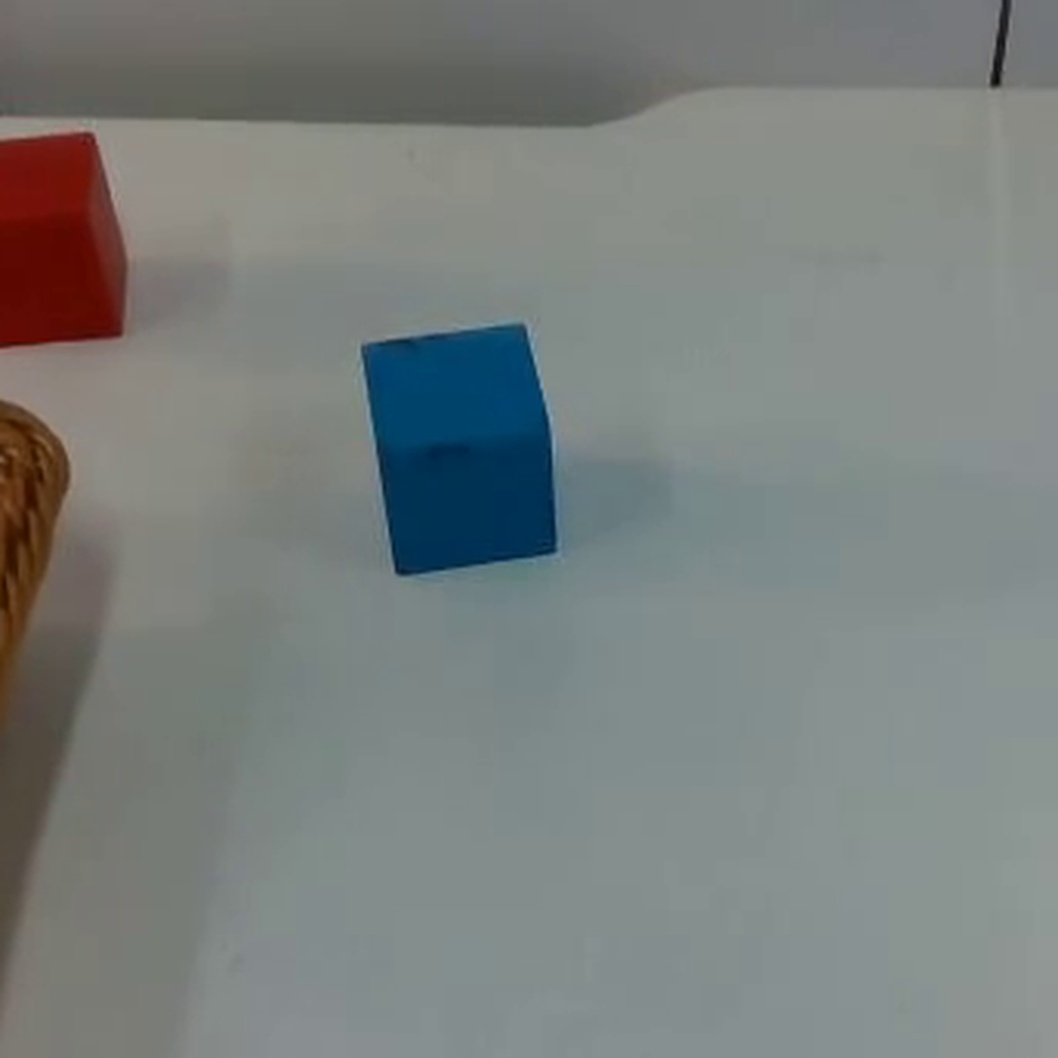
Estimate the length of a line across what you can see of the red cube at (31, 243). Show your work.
Real size ≈ 6.5 cm
Edge pixels: (22, 141), (41, 340)
Size in the image = √((41 - 22)² + (340 - 141)²) = 200 px
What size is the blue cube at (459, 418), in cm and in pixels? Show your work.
Real size ≈ 6.6 cm
Edge pixels: (447, 335), (480, 561)
Size in the image = √((480 - 447)² + (561 - 335)²) = 228 px
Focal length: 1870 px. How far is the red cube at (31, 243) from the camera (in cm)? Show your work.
Depth = focal length × real size / size in the image = 1870 × 6.5 / 200 = 60.8 cm
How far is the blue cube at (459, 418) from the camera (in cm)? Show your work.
Depth = focal length × real size / size in the image = 1870 × 6.6 / 228 = 54.1 cm
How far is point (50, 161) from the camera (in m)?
0.628
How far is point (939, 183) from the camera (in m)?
0.693
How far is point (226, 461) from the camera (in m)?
0.603
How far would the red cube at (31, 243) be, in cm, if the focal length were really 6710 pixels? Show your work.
Depth = focal length × real size / size in the image = 6710 × 6.5 / 200 = 218.1 cm
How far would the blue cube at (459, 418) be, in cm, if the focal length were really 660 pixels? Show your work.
Depth = focal length × real size / size in the image = 660 × 6.6 / 228 = 19.1 cm
